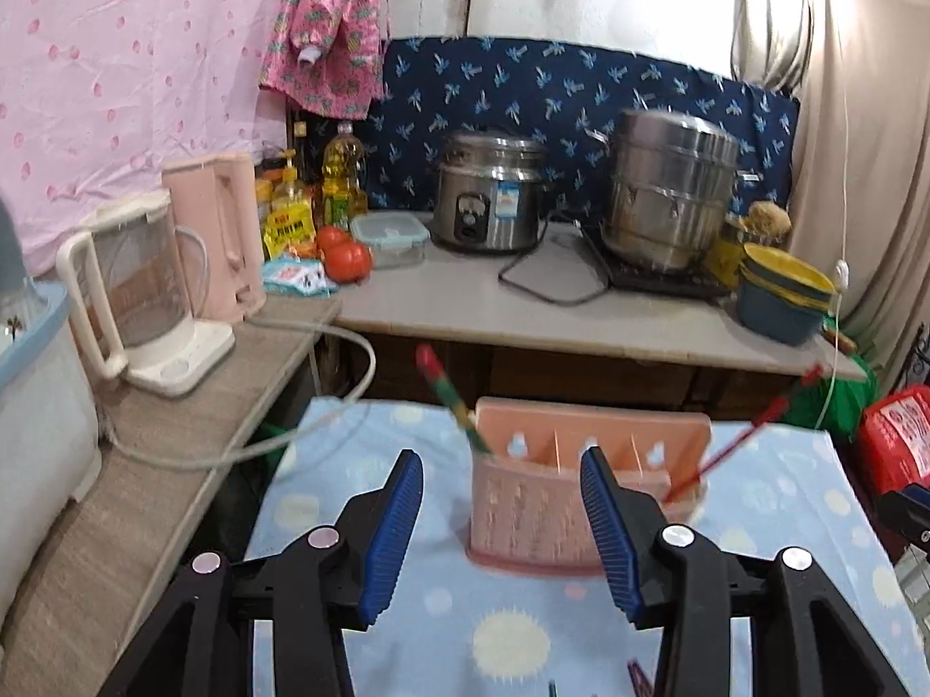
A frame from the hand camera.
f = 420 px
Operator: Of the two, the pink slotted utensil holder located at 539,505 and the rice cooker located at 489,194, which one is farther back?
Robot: rice cooker
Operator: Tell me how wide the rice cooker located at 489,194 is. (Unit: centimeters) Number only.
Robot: 23.3
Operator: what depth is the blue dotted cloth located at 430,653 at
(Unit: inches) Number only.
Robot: 10.2
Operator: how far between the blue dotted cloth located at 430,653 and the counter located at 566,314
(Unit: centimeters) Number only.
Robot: 55.9
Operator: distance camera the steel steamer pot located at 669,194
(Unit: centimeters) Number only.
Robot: 69.9
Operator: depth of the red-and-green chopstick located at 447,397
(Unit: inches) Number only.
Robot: 8.8
